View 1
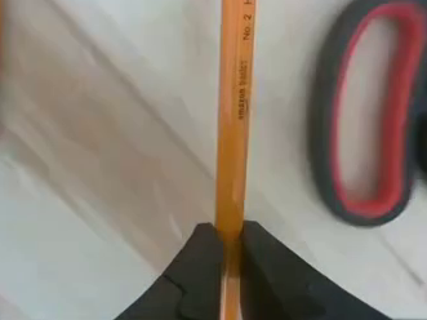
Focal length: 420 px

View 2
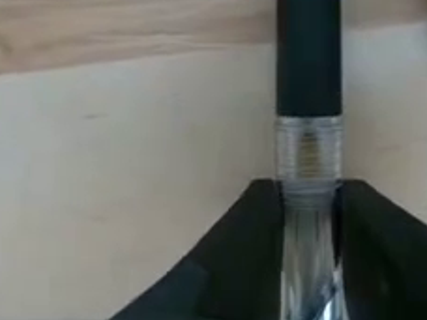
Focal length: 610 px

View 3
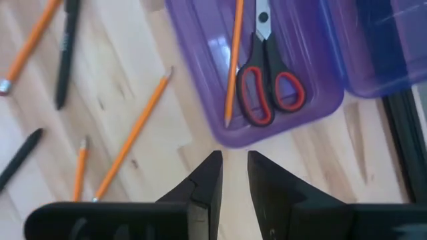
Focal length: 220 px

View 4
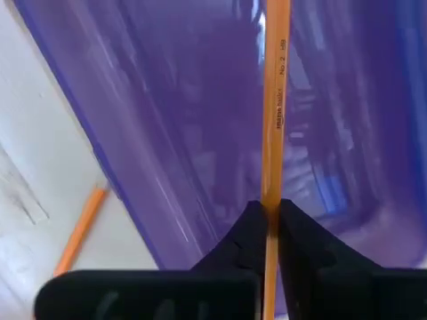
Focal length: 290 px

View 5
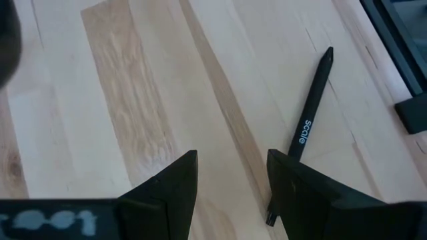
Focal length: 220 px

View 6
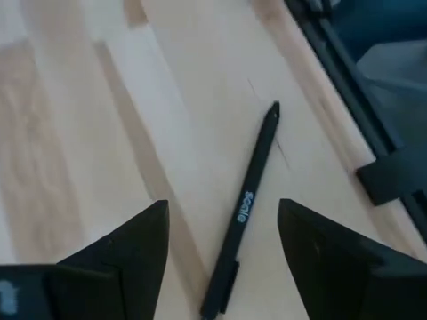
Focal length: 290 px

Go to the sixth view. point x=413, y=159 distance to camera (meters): 0.180
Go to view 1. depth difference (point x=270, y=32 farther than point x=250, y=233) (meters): 0.026
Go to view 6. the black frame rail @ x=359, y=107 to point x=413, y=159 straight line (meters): 0.046
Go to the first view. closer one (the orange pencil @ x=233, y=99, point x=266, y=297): point x=266, y=297
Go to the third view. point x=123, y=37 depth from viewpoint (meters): 0.233
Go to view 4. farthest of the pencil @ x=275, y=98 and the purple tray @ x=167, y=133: purple tray
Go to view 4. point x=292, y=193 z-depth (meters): 0.167
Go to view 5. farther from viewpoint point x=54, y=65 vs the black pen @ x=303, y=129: point x=54, y=65
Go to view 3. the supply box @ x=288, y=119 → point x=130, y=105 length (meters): 0.178
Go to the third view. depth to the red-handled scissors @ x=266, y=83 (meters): 0.239
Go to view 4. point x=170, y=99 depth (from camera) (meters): 0.155
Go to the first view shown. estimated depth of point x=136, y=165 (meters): 0.129
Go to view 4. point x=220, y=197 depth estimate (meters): 0.172
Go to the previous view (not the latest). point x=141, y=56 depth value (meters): 0.190
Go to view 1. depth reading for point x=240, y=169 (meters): 0.098
